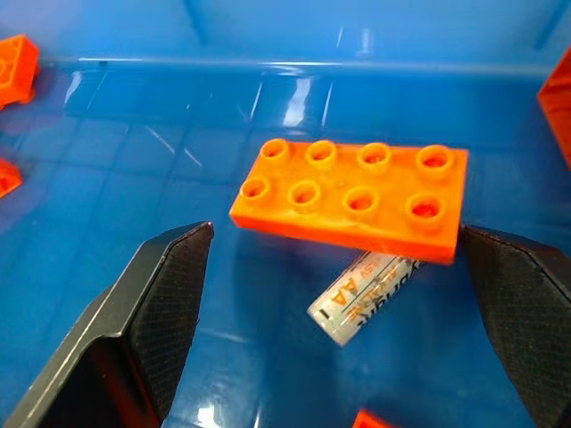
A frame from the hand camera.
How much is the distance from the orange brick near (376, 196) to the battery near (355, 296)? Approx. 2.7 centimeters
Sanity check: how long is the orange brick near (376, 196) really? Approx. 5.8 centimeters
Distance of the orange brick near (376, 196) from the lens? Approx. 8.8 centimeters
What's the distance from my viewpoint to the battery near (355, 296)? Approx. 9.4 centimeters
